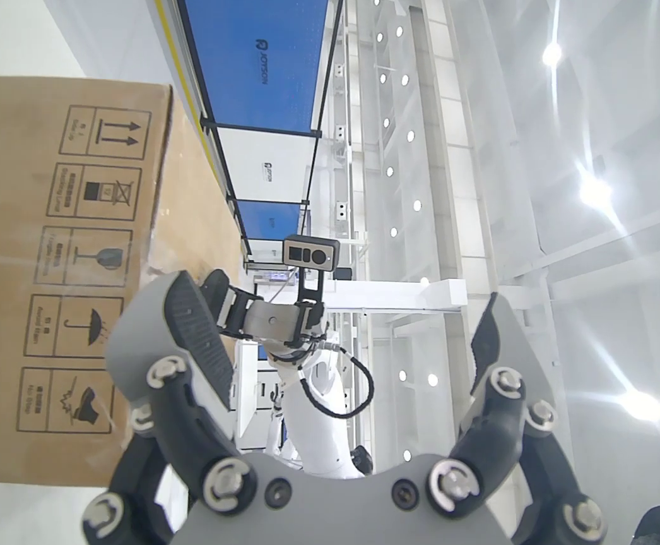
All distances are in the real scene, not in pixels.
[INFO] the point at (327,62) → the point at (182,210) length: 9 feet.
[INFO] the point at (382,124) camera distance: 23 feet.
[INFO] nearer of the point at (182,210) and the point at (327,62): The point at (182,210).
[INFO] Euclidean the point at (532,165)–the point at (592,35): 6 feet.
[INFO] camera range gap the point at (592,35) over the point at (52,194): 11 feet.
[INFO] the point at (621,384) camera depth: 10 feet.
